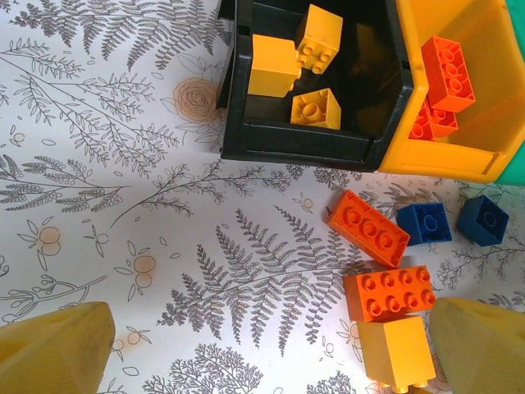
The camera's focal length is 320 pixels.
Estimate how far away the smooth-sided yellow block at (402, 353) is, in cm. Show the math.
Real size ≈ 4.3 cm
Edges: (364, 361), (429, 348)
Size in the image = √((429 - 364)² + (361 - 348)²) = 66 px
Distance from the camera = focal length · real size / size in the image = 320 · 4.3 / 66 = 20.8 cm
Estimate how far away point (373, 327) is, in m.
0.214
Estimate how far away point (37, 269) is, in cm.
18.4
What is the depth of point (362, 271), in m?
0.247
